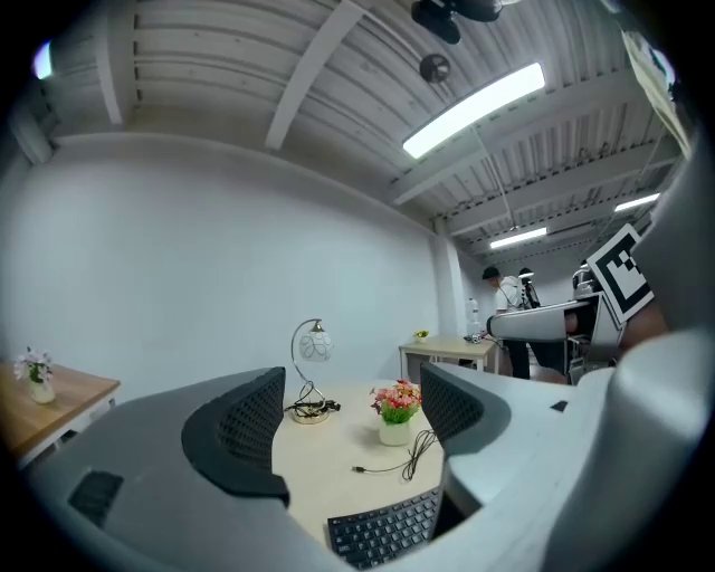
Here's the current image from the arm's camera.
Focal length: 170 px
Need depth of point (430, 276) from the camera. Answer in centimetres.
277.9
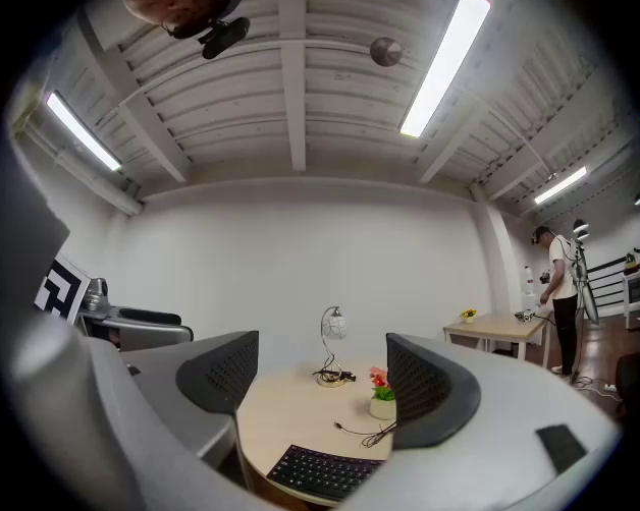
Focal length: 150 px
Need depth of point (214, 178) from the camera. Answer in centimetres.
161.0
